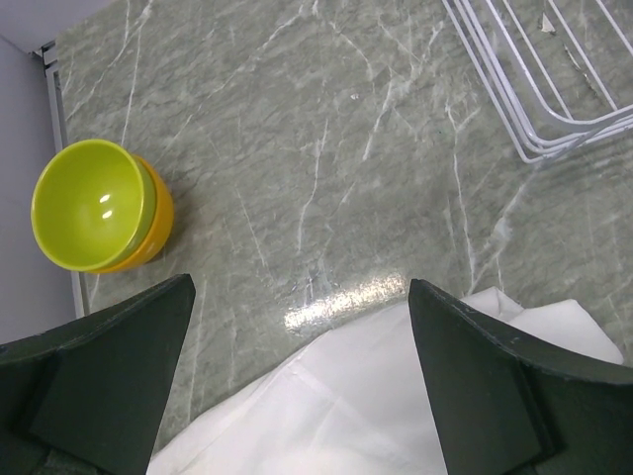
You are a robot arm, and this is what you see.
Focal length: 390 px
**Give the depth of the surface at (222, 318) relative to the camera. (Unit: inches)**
14.0 in.

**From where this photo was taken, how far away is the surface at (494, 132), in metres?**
0.329 m.

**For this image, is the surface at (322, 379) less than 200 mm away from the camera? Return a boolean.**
False

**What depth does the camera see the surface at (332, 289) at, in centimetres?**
33.4 cm.

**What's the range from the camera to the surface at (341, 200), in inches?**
13.8 in.

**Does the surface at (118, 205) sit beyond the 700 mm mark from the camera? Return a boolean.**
False

